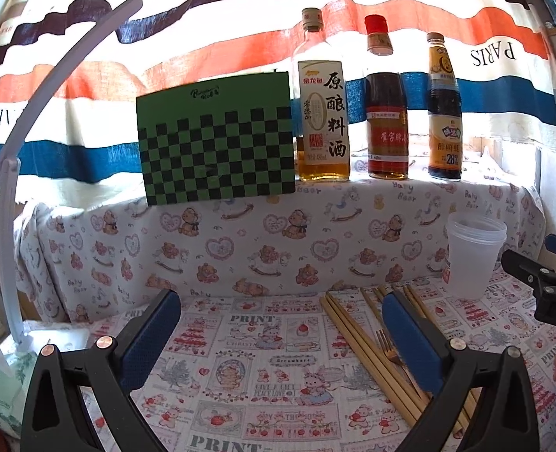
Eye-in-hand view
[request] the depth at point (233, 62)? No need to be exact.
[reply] about 31 cm
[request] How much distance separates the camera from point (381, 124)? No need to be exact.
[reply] about 28 cm
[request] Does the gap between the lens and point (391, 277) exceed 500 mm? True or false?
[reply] false
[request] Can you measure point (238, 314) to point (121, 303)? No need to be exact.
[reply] about 21 cm
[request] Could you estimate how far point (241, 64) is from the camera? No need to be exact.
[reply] about 32 cm
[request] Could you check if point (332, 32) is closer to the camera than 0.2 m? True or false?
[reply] false
